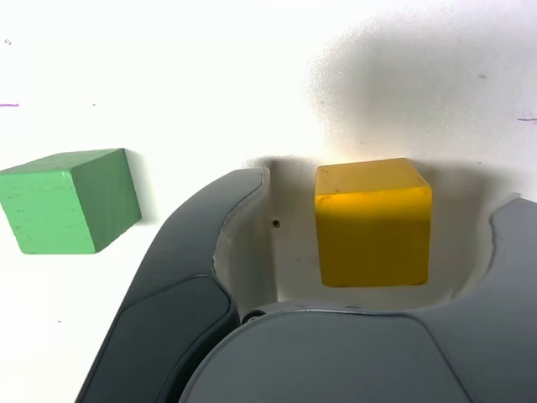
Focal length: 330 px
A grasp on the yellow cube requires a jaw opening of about 0.04 meters.
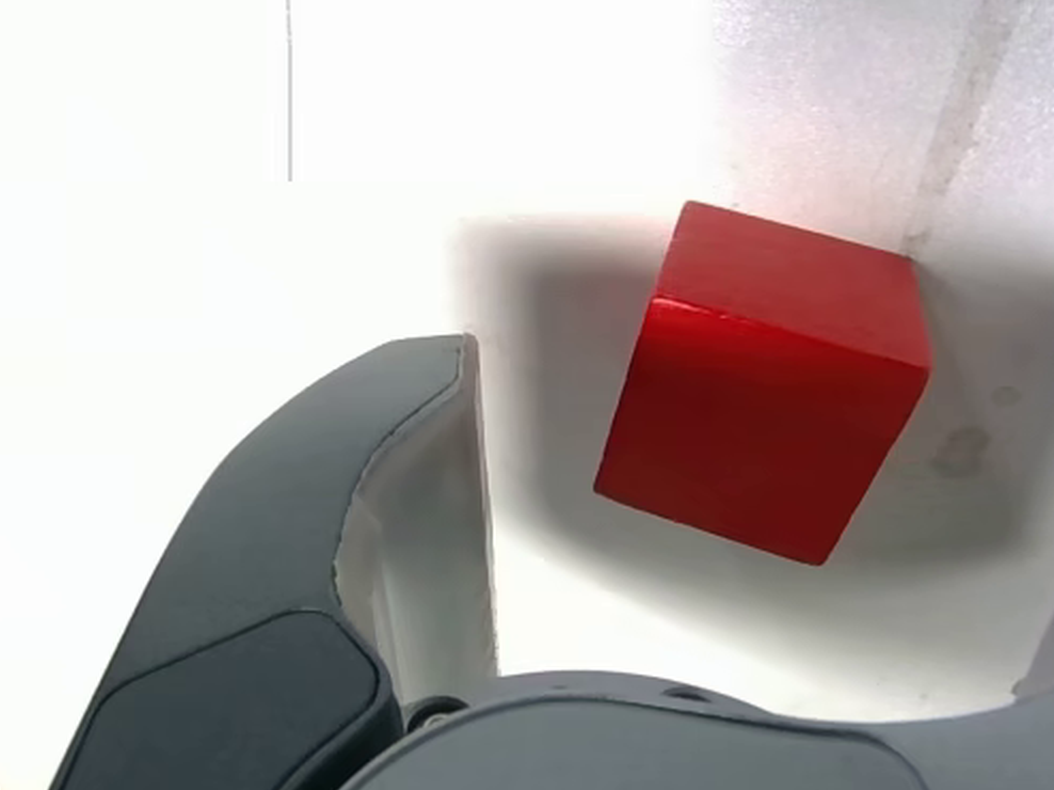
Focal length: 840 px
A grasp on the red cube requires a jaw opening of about 0.04 meters.
